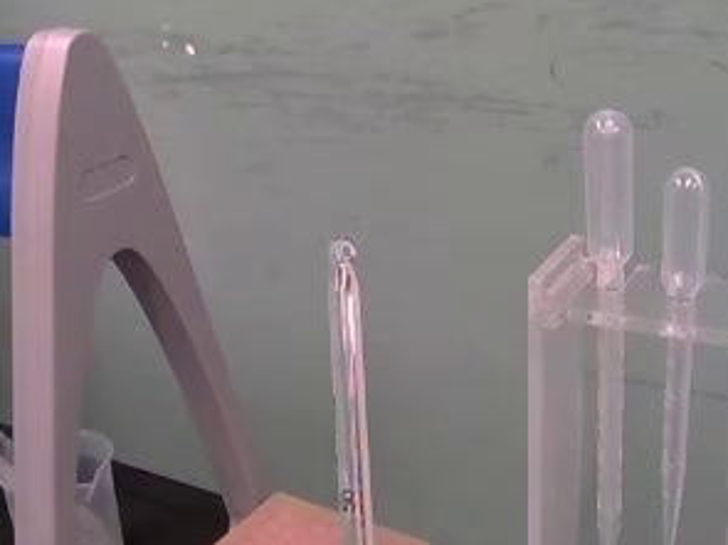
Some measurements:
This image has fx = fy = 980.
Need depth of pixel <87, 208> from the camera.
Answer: 33.6 centimetres
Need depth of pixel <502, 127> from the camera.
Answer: 66.3 centimetres
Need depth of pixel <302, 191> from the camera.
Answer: 76.7 centimetres
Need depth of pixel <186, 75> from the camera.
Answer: 78.6 centimetres
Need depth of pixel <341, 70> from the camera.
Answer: 70.9 centimetres
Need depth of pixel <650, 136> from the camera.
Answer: 61.4 centimetres
